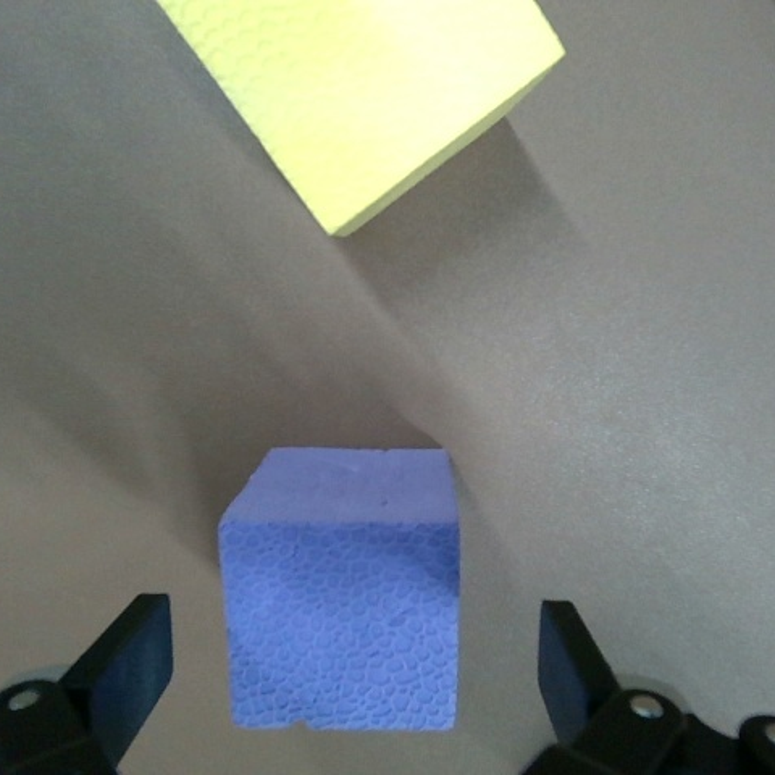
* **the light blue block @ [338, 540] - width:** 57 mm
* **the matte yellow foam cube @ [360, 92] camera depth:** 125 mm
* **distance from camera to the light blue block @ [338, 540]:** 150 mm
